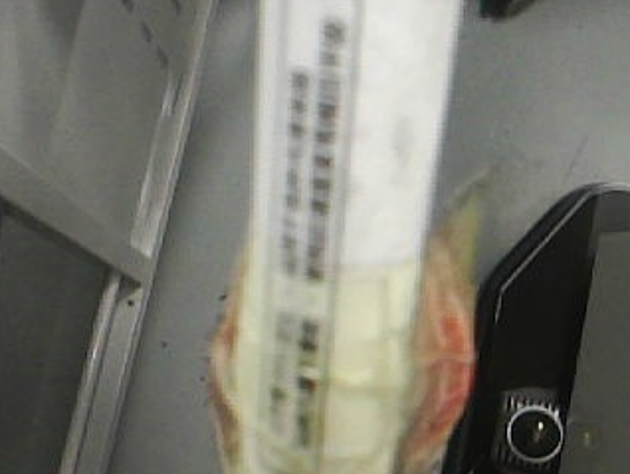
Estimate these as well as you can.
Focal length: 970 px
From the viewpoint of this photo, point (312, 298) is 8.0 cm away.
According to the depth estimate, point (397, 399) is 8.7 cm from the camera.
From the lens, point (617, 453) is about 73.8 cm away.
